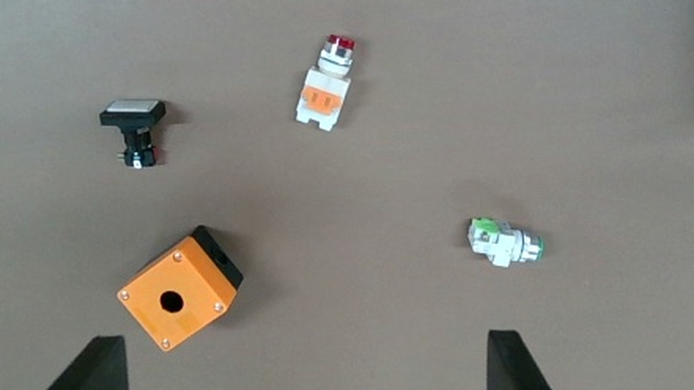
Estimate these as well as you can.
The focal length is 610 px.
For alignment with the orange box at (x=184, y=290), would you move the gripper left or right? Left, no doubt.
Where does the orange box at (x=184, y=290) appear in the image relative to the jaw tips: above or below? The orange box at (x=184, y=290) appears above the jaw tips in the image.
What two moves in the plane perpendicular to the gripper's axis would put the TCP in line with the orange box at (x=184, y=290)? It's 13.6 centimeters to the left and 12.4 centimeters down.
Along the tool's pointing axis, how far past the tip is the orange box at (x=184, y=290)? Around 36.4 centimeters to go.
